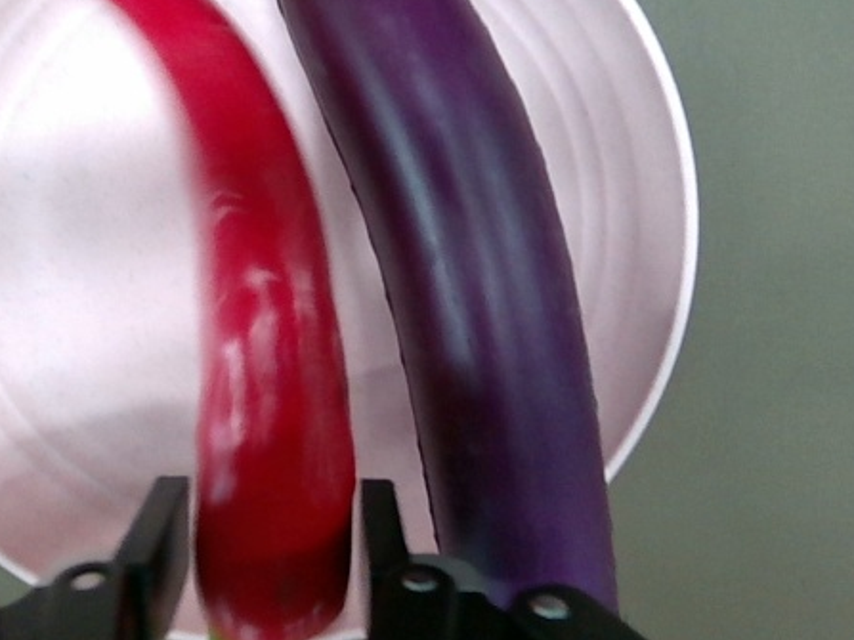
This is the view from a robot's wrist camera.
Input: Fingertips to the chili pepper at 277,459: how far? Roughly is fine.
Output: approx. 0.03 m
Input: Fingertips to the eggplant at 421,107: how far? Roughly is fine.
Output: approx. 0.10 m
